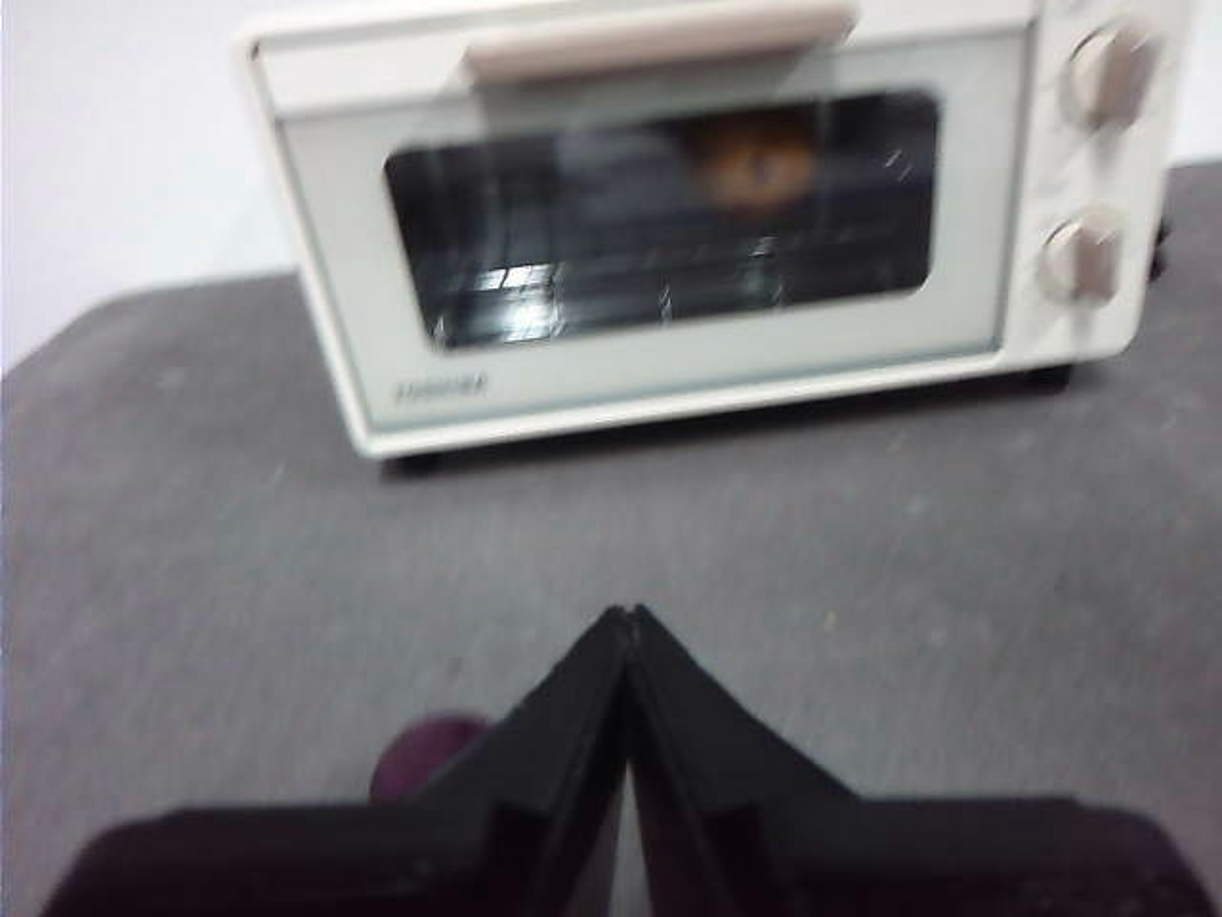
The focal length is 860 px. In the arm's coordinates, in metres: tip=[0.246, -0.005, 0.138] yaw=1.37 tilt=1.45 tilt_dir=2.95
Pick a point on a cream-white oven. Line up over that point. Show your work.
Cream-white oven: at (579, 214)
Spot straight below the gripper: below the picture
Error right in the picture ≈ -0.019 m
Error up in the picture ≈ 0.265 m
Picture right, in the arm's axes = (cos(yaw), sin(yaw)) = (cos(1.37), sin(1.37)) = (0.199, 0.980)
Picture up, in the arm's axes = (-sin(yaw), cos(yaw)) = (-0.980, 0.199)
Move = error right × picture right + error up × picture up = -0.019 × (0.199, 0.980) + 0.265 × (-0.980, 0.199) = (-0.263, 0.034) m
Target = tip + move = (0.246, -0.005) + (-0.263, 0.034) = (-0.017, 0.029) m
Length of the move = √((-0.263)² + 0.034²) = 0.265 m
Already lined up (within 0.02 m)? 0.265 ≥ 0.02, so no
